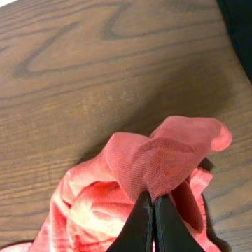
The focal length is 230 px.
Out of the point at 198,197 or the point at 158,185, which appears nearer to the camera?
the point at 158,185

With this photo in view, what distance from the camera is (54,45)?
318 millimetres

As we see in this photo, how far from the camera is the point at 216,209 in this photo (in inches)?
9.38

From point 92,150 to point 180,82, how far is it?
0.136 metres

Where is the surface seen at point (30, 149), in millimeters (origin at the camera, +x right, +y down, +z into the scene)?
(-126, 31, 320)

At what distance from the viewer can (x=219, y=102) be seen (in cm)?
24.4

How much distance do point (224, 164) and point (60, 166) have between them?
0.202 metres

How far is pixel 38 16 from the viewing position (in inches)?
12.99

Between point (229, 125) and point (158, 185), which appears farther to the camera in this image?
point (229, 125)

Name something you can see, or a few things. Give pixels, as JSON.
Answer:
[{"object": "red shirt", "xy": [161, 157]}]

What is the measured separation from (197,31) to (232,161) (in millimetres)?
154

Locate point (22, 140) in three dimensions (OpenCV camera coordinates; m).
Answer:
(-0.139, 0.019, 0.325)

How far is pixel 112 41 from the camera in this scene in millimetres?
291

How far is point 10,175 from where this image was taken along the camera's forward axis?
328 mm

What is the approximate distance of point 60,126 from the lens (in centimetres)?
30.7

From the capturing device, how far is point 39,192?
0.312m

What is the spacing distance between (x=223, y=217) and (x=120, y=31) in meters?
0.251

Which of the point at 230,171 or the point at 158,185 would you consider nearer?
the point at 158,185
